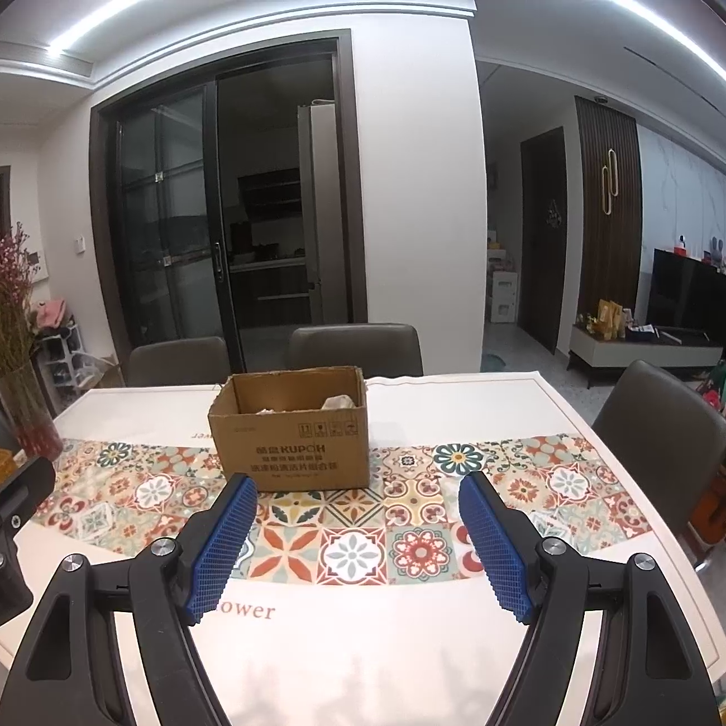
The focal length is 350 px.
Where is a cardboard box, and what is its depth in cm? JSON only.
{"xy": [303, 447], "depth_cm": 48.7}
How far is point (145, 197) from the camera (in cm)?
146.4
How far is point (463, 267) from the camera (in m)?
1.53
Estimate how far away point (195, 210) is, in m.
1.52
